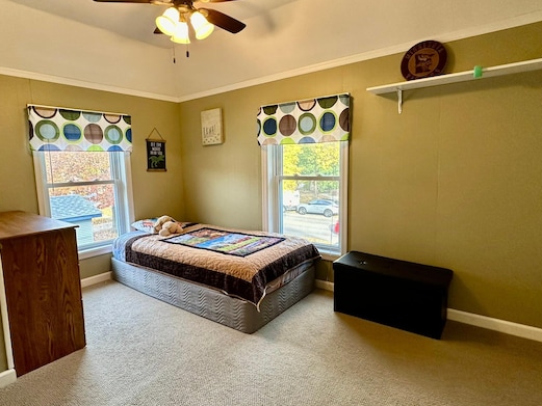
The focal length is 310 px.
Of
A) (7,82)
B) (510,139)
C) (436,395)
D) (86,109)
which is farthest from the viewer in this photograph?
(86,109)

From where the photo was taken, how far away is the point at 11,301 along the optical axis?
1909 millimetres

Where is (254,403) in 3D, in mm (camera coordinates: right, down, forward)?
(-97, 1125, 1762)

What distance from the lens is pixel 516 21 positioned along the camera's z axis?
221 cm

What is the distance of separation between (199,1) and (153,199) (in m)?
2.59

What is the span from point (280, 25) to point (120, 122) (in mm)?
2126

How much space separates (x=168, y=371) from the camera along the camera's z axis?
6.64 ft

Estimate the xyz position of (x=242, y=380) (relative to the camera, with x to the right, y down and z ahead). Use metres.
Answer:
(-0.18, 1.10, 1.95)

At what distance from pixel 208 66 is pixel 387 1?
2.08 meters

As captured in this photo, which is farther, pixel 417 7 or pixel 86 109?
pixel 86 109

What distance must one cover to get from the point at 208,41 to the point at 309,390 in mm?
3459

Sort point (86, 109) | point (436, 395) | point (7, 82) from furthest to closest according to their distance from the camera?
point (86, 109)
point (7, 82)
point (436, 395)

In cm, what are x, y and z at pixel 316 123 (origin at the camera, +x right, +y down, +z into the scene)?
(45, -80, 312)

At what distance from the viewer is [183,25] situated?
2.29 metres

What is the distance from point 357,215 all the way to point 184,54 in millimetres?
2815

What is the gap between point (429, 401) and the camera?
1.80 meters

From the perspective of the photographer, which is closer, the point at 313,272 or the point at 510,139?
the point at 510,139

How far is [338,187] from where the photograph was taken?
126 inches

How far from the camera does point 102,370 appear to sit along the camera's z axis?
2.03 m

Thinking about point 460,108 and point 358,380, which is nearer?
point 358,380

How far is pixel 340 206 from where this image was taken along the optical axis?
3.16 m

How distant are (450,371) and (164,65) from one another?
4.23 metres

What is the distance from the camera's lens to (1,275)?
1.82m
